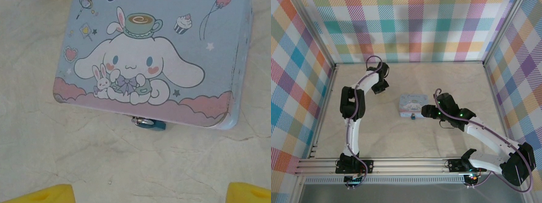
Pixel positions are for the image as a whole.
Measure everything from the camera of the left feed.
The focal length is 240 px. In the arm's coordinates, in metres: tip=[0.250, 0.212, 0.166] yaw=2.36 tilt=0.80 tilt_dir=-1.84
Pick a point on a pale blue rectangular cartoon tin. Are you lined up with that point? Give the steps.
Pale blue rectangular cartoon tin: at (154, 30)
Where the gripper would land if lowered vertically: (222, 172)
Error right in the image ≈ -0.033 m
Error up in the image ≈ 0.117 m
Image right, in the arm's axes = (cos(yaw), sin(yaw)) = (cos(2.36), sin(2.36)) = (-0.710, 0.704)
Image up, in the arm's axes = (-sin(yaw), cos(yaw)) = (-0.704, -0.710)
Move = error right * image right + error up * image up = -0.033 * (-0.710, 0.704) + 0.117 * (-0.704, -0.710) = (-0.059, -0.106) m
Target = tip + move = (0.250, 0.212) + (-0.059, -0.106) = (0.191, 0.106) m
Distance to move = sqrt((-0.059)^2 + (-0.106)^2) = 0.121 m
Lined up (within 0.02 m)? 0.121 >= 0.02, so no
